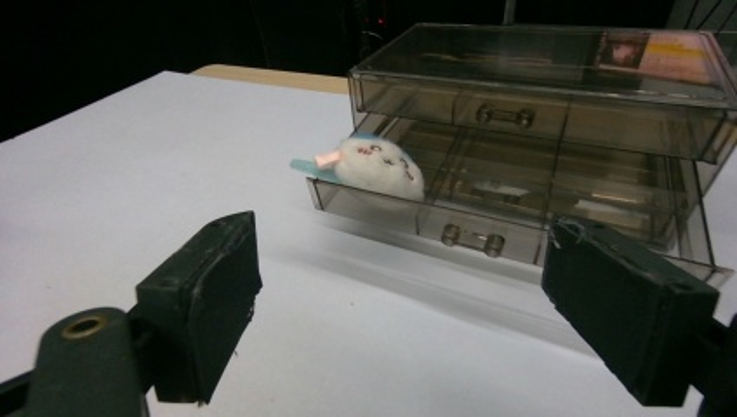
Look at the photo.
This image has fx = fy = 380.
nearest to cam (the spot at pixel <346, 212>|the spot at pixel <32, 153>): The spot at pixel <346, 212>
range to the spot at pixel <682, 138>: 20.5 centimeters
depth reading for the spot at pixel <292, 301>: 25.2 centimeters
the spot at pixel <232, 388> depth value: 21.0 centimeters
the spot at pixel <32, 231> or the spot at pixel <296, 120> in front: The spot at pixel <32, 231>
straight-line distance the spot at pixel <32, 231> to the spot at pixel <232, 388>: 27.1 centimeters
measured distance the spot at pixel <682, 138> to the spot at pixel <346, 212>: 19.9 centimeters
